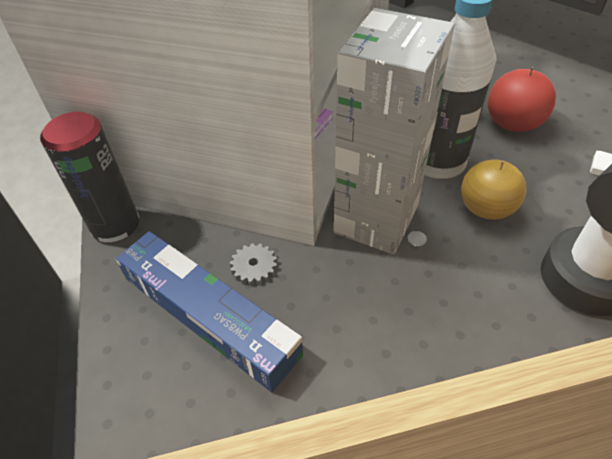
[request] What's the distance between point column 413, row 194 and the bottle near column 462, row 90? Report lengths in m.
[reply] 0.108
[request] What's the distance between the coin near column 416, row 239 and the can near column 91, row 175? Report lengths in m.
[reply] 0.318
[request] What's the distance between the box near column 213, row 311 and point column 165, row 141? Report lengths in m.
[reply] 0.163
